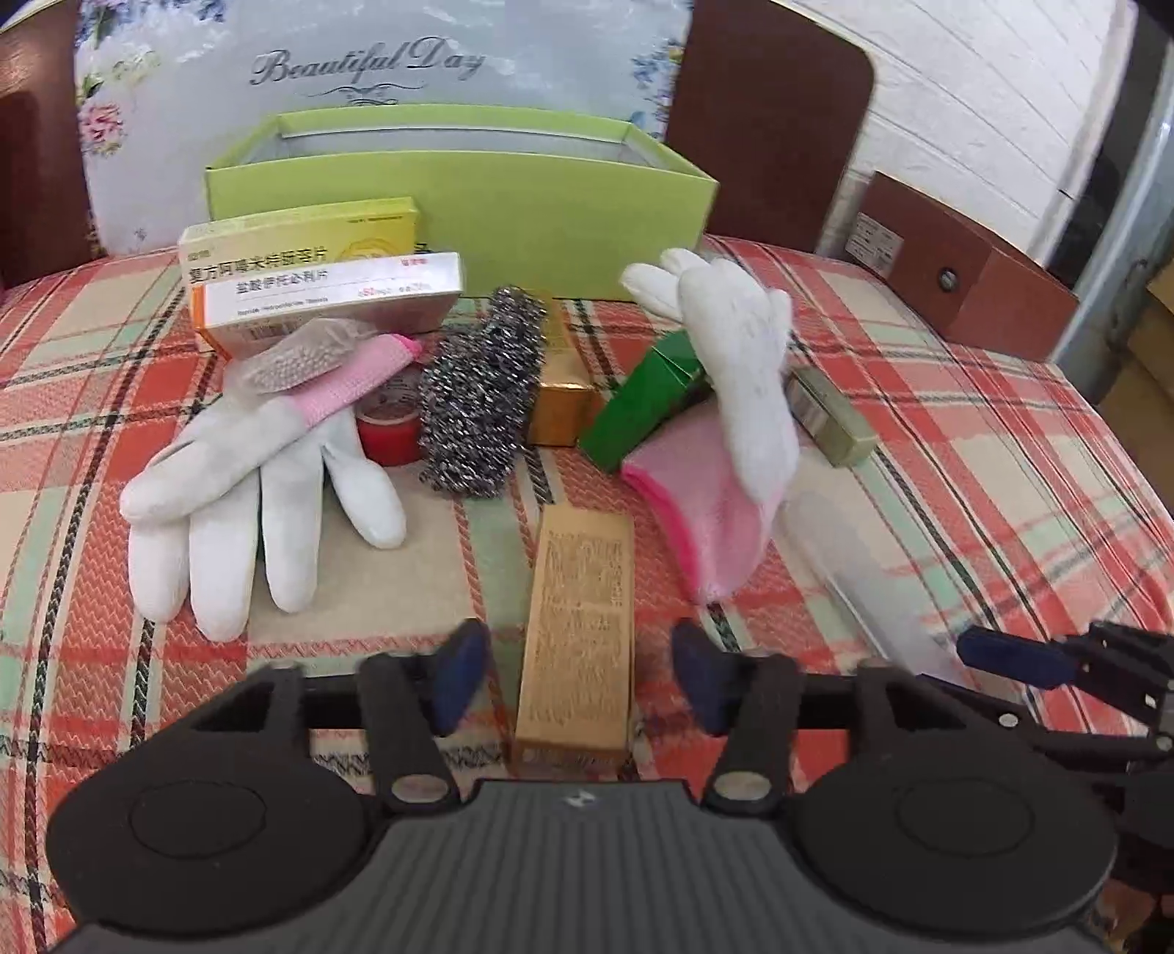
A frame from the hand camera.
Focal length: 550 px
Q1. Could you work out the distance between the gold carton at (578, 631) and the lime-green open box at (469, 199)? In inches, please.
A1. 8.8 in.

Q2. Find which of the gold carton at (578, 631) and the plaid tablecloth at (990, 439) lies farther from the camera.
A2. The plaid tablecloth.

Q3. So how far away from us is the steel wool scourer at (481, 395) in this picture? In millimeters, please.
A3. 186 mm.

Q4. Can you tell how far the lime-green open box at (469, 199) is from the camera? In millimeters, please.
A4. 248 mm.

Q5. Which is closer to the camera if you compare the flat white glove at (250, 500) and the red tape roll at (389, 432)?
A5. The flat white glove.

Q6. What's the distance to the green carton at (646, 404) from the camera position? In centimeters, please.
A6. 20.2 cm.

